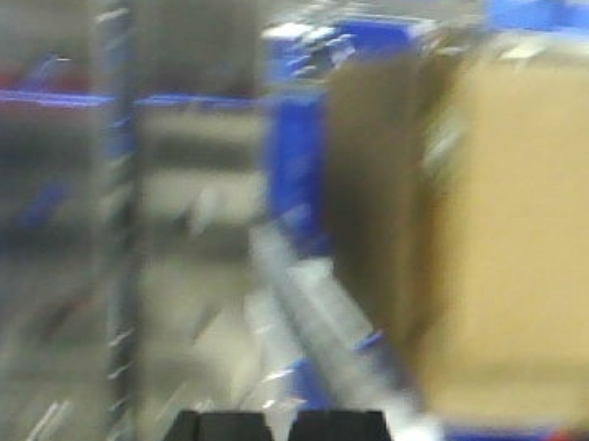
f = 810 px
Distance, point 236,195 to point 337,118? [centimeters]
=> 28.0 centimeters
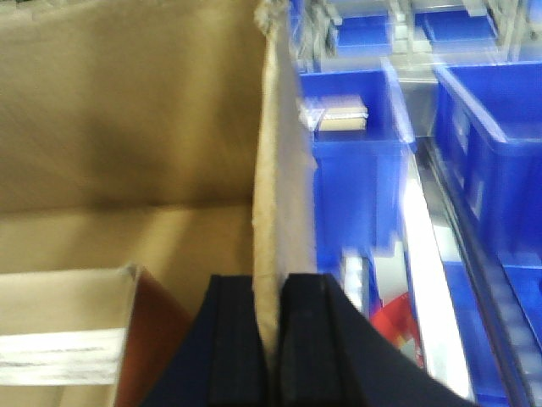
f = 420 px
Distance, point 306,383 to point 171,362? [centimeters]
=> 2.5 centimeters
